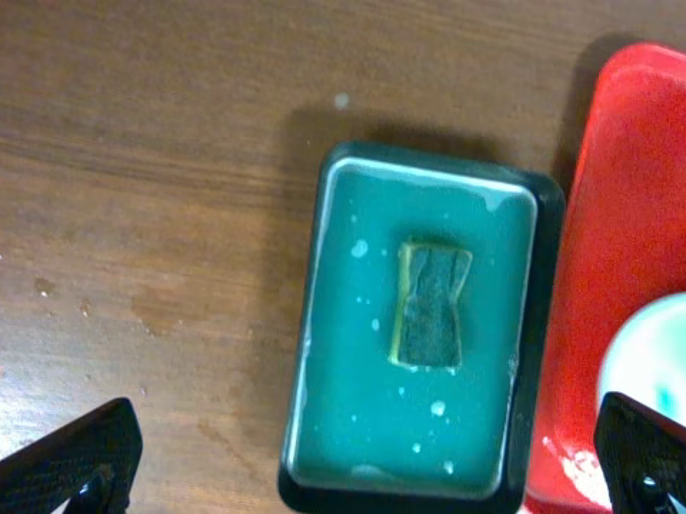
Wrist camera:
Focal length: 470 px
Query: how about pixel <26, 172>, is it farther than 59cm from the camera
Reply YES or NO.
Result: NO
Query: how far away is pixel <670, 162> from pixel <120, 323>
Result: around 47.9cm
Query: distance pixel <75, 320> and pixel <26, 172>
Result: around 11.5cm
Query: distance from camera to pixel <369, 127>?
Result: around 37.4cm
